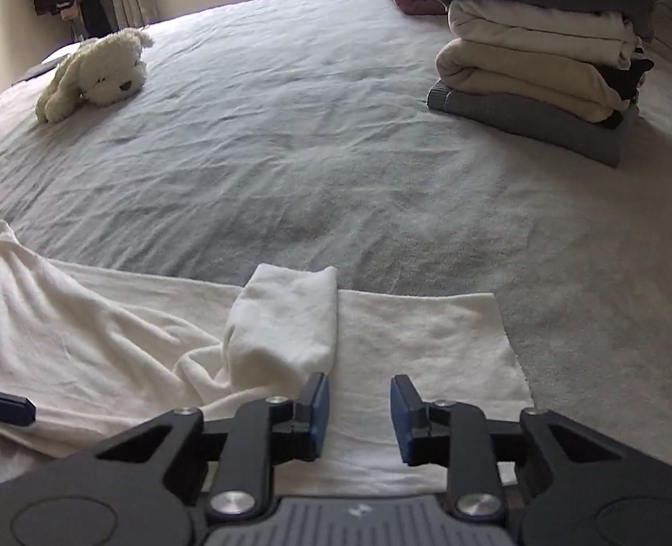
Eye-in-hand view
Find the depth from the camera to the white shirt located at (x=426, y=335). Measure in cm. 20.2
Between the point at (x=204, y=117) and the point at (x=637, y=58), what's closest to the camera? point at (x=637, y=58)
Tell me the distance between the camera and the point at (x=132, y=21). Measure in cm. 206.2
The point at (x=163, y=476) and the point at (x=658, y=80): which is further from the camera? point at (x=658, y=80)
